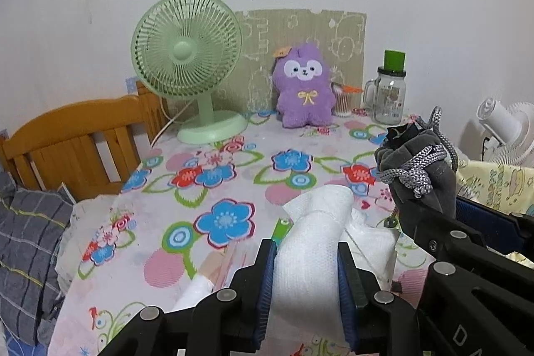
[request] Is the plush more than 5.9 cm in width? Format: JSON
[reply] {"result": true}
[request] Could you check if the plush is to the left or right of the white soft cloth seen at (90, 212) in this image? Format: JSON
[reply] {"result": "right"}
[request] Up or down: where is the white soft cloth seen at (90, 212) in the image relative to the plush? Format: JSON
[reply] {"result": "down"}
